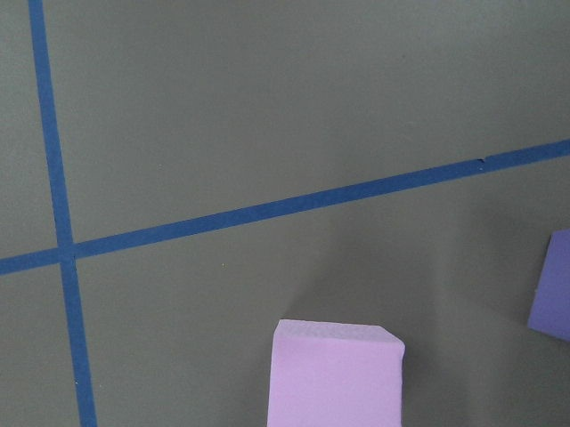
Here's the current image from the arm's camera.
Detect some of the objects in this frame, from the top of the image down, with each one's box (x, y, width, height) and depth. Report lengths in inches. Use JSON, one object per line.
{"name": "purple cube", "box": [528, 230, 42, 111], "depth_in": 8.8}
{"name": "pink cube", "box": [267, 320, 137, 107], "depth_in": 7.2}

